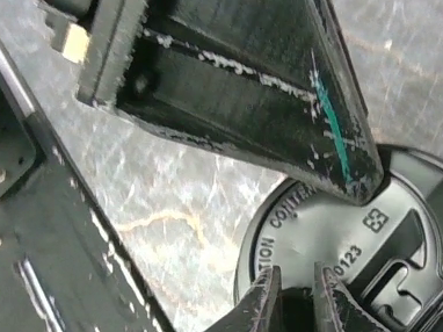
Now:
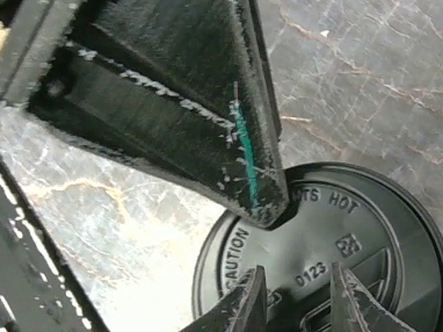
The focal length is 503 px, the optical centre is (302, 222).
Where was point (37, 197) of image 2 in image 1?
[126, 232]
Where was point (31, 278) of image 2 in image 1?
[121, 308]
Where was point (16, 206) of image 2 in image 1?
[108, 242]
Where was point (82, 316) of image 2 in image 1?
out of view
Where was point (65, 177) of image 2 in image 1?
[150, 211]
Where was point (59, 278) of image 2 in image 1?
[146, 307]
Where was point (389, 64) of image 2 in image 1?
out of view
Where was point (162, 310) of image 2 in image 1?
out of view
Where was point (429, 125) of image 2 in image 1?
out of view
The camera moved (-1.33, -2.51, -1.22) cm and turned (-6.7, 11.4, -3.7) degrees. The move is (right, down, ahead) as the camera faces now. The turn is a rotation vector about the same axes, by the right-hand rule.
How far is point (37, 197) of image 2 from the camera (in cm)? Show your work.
In image 1: (126, 232)
Lens distortion: small
With the camera's turn undone = (126, 232) rotated by (6.7, -11.4, 3.7) degrees = (4, 155)
Parallax in y = 155 - 197 = -42 px
Pixels from centre = 155 - 222 = -67 px
Depth = (focal length * move down - pixels from centre * move ahead) / parallax = (503 * (-2.51) - (-67) * (-1.22)) / (-42) = (-1262.53 - 81.74) / (-42) = -1344.27 / (-42) = 32.0 cm
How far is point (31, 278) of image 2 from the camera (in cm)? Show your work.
In image 1: (121, 308)
Lens distortion: small
With the camera's turn undone = (121, 308) rotated by (6.7, -11.4, 3.7) degrees = (-3, 238)
Parallax in y = 238 - 278 = -40 px
Pixels from centre = 238 - 222 = 16 px
Depth = (focal length * move down - pixels from centre * move ahead) / parallax = (503 * (-2.51) - 16 * (-1.22)) / (-40) = (-1262.53 - (-19.52)) / (-40) = -1243.01 / (-40) = 31.1 cm
